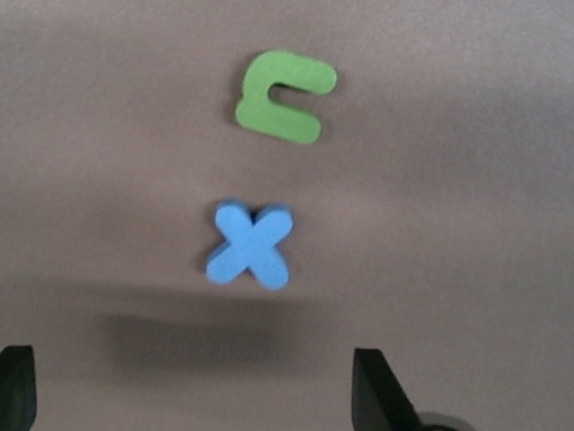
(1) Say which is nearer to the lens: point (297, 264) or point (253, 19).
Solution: point (253, 19)
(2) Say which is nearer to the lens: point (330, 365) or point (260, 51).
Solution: point (260, 51)
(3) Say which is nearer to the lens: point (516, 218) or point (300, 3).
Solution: point (300, 3)
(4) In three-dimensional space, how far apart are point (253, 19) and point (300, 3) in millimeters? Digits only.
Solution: 13
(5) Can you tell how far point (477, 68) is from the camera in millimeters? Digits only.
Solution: 158
